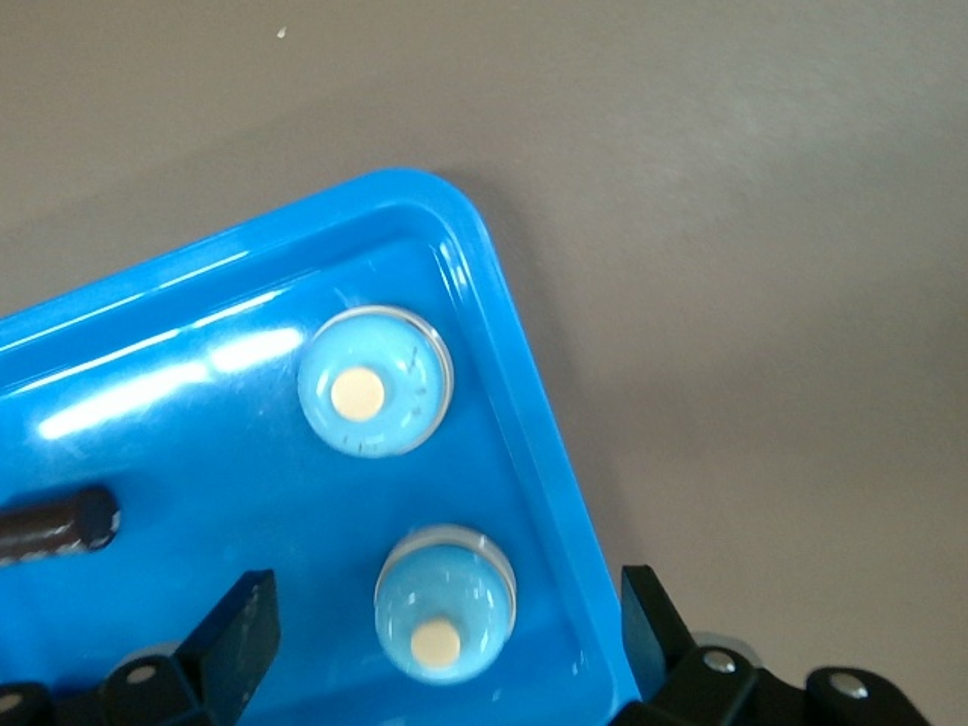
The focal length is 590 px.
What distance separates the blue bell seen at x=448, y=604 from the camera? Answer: approximately 23.7 centimeters
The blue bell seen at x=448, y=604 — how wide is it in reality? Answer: approximately 6.1 centimeters
